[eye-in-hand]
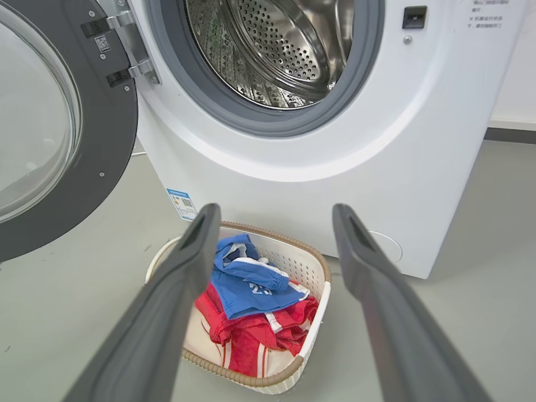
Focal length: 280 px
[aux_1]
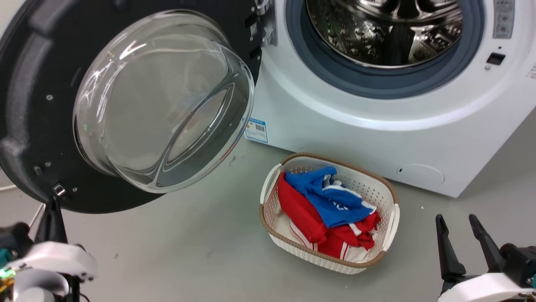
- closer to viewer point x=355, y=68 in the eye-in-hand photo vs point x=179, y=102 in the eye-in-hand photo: point x=355, y=68 in the eye-in-hand photo
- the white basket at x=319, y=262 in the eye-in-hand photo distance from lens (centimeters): 48.2
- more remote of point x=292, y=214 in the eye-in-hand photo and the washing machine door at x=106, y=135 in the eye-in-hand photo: point x=292, y=214 in the eye-in-hand photo
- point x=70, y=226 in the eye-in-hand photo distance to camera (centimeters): 48.3
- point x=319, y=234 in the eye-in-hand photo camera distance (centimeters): 57.9
